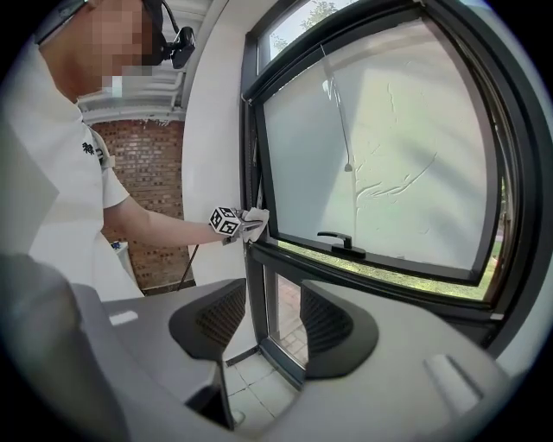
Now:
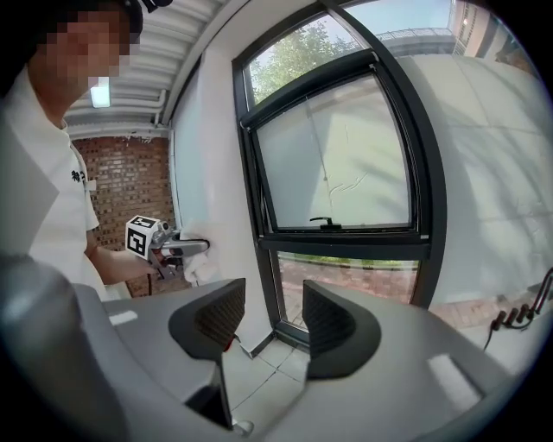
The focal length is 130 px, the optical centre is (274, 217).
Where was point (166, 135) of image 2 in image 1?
[183, 119]
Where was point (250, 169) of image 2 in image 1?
[246, 152]
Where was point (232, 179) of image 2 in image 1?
[221, 164]
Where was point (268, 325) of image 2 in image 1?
[253, 339]
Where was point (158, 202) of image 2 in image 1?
[170, 186]
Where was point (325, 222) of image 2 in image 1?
[340, 242]
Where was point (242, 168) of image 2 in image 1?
[239, 151]
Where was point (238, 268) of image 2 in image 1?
[217, 276]
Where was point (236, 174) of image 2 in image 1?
[229, 159]
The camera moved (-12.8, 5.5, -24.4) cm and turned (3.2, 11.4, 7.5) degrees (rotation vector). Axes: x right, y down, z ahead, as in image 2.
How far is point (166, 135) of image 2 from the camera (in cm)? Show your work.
Match in image 1: (183, 119)
Lens distortion: too large to triangulate
Depth by eye ≈ 136.3 cm
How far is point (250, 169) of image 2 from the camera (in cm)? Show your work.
Match in image 1: (246, 152)
Lens distortion: small
Corrected for the turn = (246, 152) rotated by (-3.2, -11.4, -7.5) degrees = (210, 163)
Shift in x = 210 - 250 = -40 px
Pixels from centre = 210 - 274 = -64 px
Depth = (focal length · move right - pixels from centre · move ahead) / shift = (130 · (-12.8) - (-64) · (-24.4)) / (-40) = (-1664 - 1561.6) / (-40) = -3225.6 / (-40) = 80.6 cm
